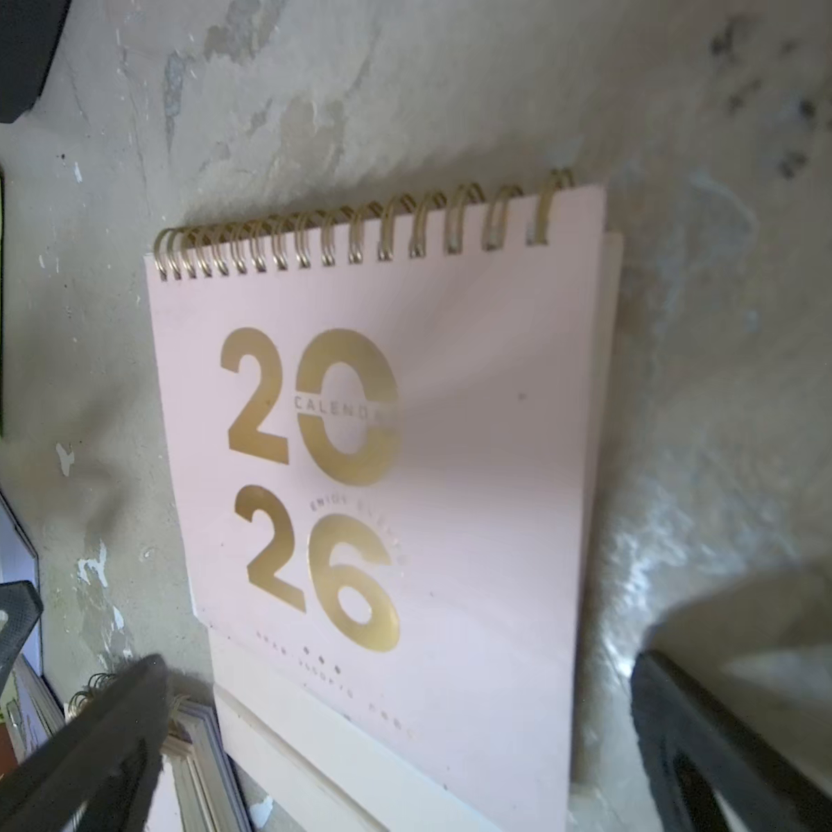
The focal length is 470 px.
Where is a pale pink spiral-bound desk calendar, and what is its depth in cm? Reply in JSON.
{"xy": [487, 327], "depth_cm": 9.5}
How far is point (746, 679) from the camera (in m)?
0.088
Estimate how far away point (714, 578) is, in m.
0.088
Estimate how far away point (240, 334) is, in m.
0.142
